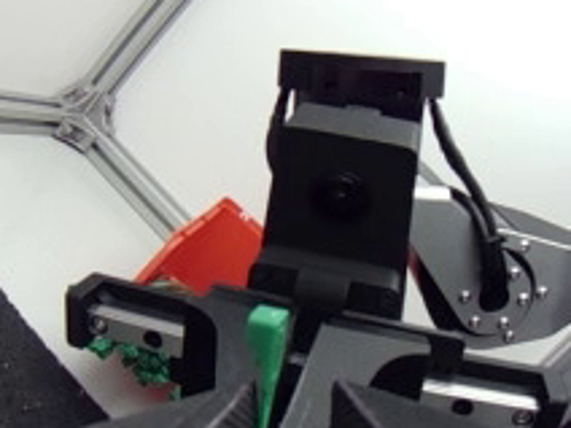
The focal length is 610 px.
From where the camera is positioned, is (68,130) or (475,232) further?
(68,130)

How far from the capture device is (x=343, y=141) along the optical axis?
18.1cm

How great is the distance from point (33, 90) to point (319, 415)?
740 millimetres

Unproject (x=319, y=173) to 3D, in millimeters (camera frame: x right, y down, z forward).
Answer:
(10, -12, 187)

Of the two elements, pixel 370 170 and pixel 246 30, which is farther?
pixel 246 30

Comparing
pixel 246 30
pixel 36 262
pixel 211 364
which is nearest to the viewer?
pixel 211 364

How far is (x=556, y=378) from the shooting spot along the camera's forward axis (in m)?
0.17

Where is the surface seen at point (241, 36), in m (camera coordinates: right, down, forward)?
(-0.060, -0.240, 0.800)

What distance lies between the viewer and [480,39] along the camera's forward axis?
28.44 inches

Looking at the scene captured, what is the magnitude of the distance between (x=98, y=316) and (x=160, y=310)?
0.02 metres

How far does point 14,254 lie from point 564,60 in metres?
0.67

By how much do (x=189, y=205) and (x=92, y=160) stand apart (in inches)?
6.08

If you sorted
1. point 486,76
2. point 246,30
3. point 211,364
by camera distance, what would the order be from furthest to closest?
point 246,30
point 486,76
point 211,364

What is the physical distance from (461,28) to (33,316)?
0.59 meters

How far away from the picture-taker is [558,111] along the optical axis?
0.70 m

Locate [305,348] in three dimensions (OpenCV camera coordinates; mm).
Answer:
(6, 41, 183)

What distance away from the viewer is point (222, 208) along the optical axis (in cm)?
67.1

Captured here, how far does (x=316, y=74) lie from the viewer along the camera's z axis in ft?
0.77

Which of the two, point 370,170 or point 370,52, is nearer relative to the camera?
point 370,170

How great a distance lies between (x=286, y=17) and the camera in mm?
782

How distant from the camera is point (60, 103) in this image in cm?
79.6

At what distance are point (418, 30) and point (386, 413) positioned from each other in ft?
2.39

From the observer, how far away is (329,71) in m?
0.23
